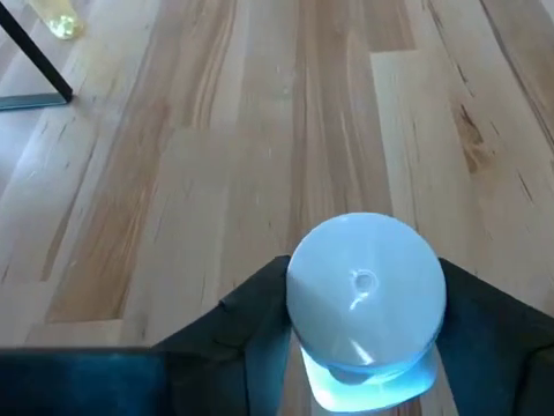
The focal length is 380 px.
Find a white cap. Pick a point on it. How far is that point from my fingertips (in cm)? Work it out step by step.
Where the fingertips would meet: at (367, 276), depth ≈ 11.0 cm
White cap: at (365, 272), depth ≈ 9.0 cm
Forward = object depth - fingertip depth = 9.0 - 11.0 = -2.0 cm
Right of the fingertips ≈ -0.2 cm
Down from the fingertips ≈ -0.5 cm
Distance = √(forward² + right² + down²) = √((-2.0)² + (-0.2)² + (-0.5)²) = 2.1 cm
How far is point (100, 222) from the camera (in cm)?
20.3
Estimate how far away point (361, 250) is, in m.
0.093
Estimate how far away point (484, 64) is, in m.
0.246
